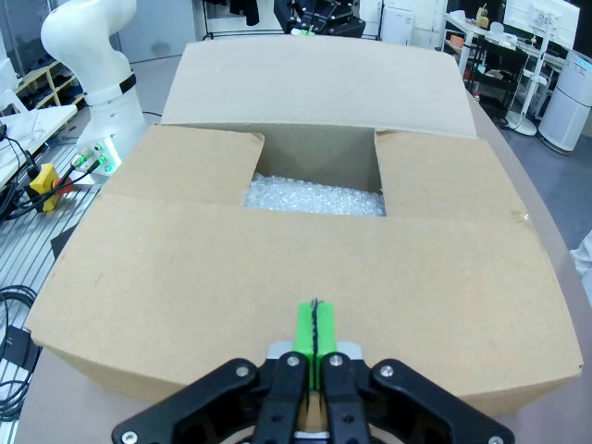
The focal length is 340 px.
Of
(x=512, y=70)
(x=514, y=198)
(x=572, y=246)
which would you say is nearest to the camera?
(x=514, y=198)

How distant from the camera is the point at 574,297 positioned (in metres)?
0.281

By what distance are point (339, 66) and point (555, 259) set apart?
0.346 m

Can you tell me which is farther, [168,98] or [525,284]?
[168,98]

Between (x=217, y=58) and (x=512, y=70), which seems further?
(x=512, y=70)

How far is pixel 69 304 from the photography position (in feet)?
0.546

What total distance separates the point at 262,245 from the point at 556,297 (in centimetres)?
20.2

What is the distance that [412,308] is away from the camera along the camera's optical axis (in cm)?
17.3

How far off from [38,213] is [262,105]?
2.016ft

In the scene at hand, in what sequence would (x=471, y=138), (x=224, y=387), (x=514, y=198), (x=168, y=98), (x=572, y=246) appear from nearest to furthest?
(x=224, y=387) → (x=514, y=198) → (x=471, y=138) → (x=168, y=98) → (x=572, y=246)

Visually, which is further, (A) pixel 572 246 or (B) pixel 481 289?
(A) pixel 572 246

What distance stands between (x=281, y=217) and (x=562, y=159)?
3.002m

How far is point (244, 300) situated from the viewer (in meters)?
0.177

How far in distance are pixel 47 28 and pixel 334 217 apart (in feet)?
1.786

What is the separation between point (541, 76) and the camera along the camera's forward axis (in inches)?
81.65

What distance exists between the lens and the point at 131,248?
200mm

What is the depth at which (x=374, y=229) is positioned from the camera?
21.4 centimetres

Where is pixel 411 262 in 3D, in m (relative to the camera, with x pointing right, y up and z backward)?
(0.071, -0.020, -0.195)

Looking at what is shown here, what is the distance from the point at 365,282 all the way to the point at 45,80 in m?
3.425

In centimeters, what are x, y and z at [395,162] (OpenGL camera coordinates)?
(8.5, 5.8, -27.2)

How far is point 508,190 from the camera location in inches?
9.68

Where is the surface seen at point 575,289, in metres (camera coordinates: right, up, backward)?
(0.332, -0.072, -0.287)

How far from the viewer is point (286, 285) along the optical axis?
184 mm
